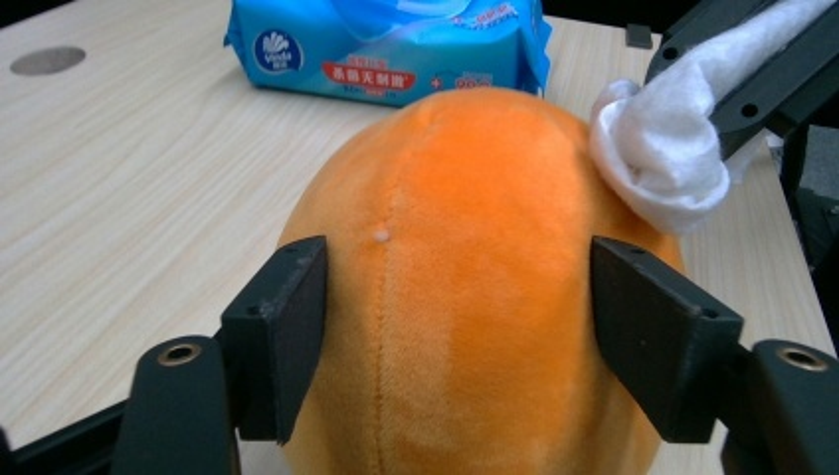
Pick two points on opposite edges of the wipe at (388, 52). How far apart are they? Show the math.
True size ≈ 20.2 cm
Endpoints: (236, 52), (543, 52)
Size in the image = 543 - 236 = 307 px
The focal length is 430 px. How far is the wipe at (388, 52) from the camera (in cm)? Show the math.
Distance from the camera = focal length · true size / size in the image = 430 · 20.2 / 307 = 28.3 cm
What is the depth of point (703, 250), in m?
0.22
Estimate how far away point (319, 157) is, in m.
0.26
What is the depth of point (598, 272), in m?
0.09
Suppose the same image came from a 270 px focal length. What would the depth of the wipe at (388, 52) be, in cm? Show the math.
Distance from the camera = focal length · true size / size in the image = 270 · 20.2 / 307 = 17.8 cm
